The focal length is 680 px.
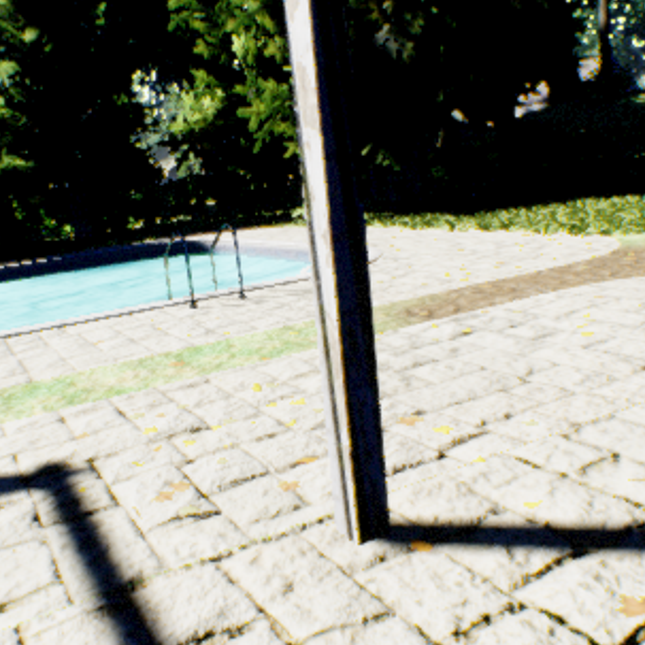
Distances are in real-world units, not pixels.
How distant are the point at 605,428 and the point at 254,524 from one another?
1.94 m

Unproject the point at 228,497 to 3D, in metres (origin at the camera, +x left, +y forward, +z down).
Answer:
(0.46, 3.24, 0.83)

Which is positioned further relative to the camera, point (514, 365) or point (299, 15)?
point (514, 365)

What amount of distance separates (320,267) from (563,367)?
2771 millimetres

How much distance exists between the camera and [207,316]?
771 cm

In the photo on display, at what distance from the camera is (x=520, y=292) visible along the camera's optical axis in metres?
7.40

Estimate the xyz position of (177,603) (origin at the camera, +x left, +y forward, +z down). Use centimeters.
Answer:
(54, 244, 102)

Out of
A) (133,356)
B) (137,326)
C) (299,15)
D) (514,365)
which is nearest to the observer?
(299,15)

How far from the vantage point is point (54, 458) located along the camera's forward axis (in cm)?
385

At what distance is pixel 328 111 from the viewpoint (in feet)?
7.96

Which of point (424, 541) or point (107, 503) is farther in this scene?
point (107, 503)

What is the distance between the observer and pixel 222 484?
3377 mm

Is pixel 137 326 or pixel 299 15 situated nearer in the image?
pixel 299 15

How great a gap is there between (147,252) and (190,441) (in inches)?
597

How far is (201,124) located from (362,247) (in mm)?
20123

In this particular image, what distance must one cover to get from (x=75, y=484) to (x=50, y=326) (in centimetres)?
481

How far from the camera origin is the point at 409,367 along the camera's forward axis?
509 centimetres

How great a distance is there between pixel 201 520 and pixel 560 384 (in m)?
2.52

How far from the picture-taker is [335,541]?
2.80m

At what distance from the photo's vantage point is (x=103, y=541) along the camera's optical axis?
2889mm

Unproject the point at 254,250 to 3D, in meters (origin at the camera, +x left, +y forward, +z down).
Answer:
(1.71, 16.22, -1.74)

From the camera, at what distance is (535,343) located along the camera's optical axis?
5.42 meters

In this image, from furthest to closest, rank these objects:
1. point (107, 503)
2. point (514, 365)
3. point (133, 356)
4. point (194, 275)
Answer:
point (194, 275) > point (133, 356) > point (514, 365) > point (107, 503)
